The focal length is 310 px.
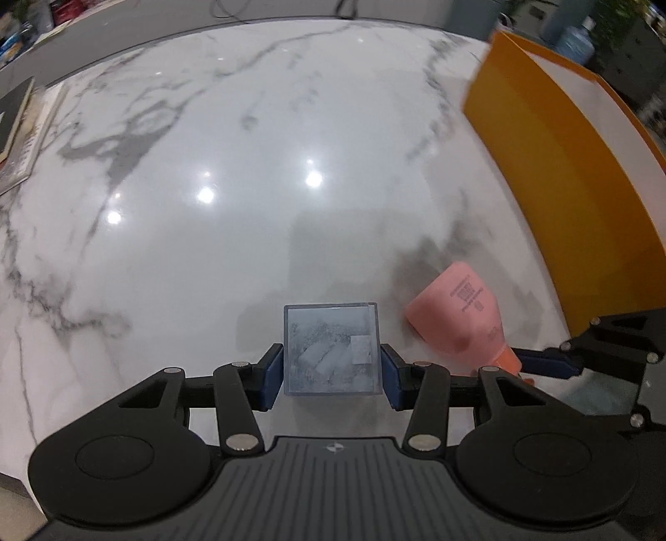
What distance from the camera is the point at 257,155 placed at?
0.230 meters

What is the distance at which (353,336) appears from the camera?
0.126 m

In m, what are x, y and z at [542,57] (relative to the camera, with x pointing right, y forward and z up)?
(0.220, 0.210, 0.233)

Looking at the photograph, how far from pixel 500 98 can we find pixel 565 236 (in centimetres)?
13.9

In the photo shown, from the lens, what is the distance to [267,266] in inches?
7.69

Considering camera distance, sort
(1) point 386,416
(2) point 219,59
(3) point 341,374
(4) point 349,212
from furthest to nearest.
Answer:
(2) point 219,59, (4) point 349,212, (1) point 386,416, (3) point 341,374

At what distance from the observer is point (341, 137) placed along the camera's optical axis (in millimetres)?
246

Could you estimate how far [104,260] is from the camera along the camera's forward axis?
0.606 feet

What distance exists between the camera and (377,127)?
10.11 inches

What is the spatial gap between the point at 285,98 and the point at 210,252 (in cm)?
17.2

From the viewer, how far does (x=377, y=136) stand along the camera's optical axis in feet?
0.825

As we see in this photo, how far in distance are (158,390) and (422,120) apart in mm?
303

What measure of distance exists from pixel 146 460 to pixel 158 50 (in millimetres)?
489

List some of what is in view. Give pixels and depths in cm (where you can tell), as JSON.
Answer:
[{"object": "marble table", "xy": [249, 187], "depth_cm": 21.7}, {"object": "pink bottle", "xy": [460, 313]}, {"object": "orange bin", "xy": [574, 175], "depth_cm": 17.0}, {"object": "clear plastic box", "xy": [330, 347]}]

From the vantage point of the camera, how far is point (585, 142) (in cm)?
15.0

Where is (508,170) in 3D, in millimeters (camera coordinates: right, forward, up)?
(161, 243, 98)

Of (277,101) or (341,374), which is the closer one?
(341,374)

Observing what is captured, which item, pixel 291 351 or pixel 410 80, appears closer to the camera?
pixel 291 351
